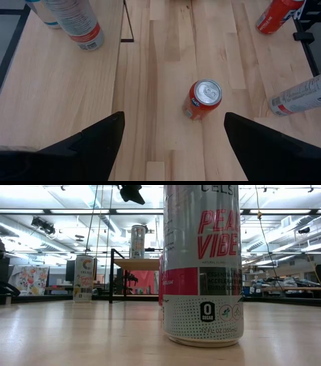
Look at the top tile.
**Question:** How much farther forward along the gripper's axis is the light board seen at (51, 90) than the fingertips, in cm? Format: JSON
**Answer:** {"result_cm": 17.1}

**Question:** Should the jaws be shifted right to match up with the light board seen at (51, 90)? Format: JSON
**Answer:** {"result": false}

